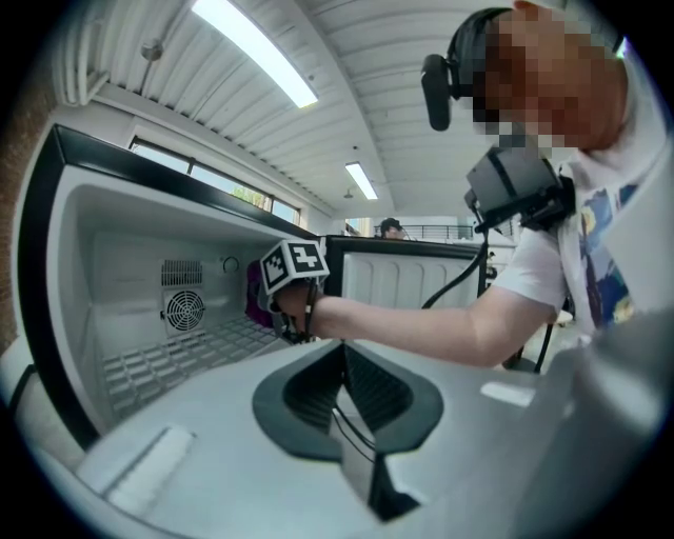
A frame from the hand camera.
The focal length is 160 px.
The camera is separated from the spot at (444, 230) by 358 centimeters.
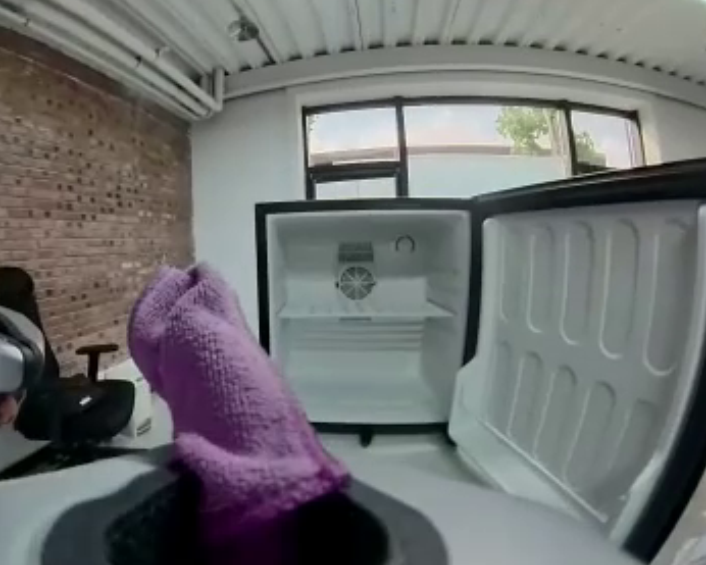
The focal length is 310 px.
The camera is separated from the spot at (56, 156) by 112 centimeters.
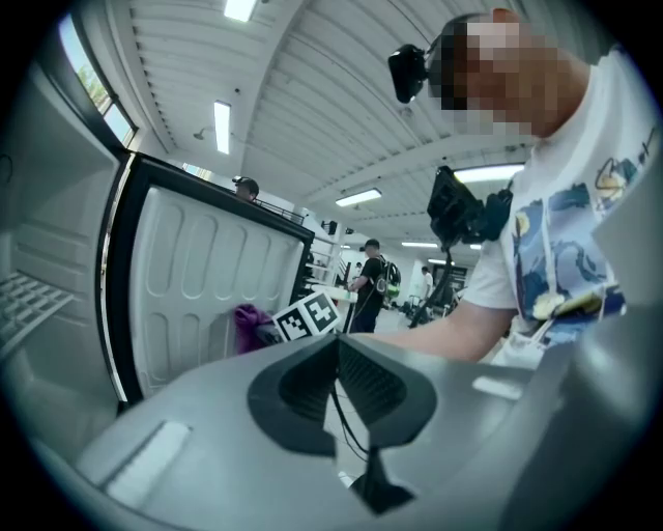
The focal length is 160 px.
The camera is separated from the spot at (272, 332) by 26 centimeters.
